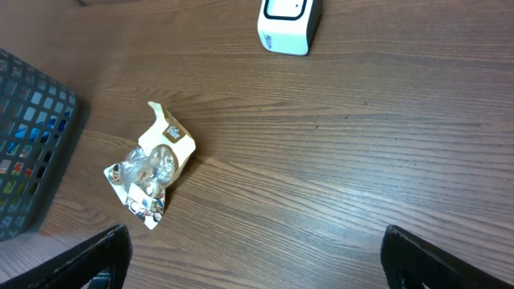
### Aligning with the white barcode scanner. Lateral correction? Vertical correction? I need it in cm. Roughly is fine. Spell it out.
five centimetres right; eight centimetres up

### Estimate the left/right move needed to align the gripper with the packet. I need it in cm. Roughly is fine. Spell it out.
twenty-one centimetres left

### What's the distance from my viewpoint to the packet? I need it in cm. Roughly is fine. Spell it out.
forty-seven centimetres

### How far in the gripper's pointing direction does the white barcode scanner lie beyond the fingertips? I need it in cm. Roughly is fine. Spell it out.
thirty-nine centimetres

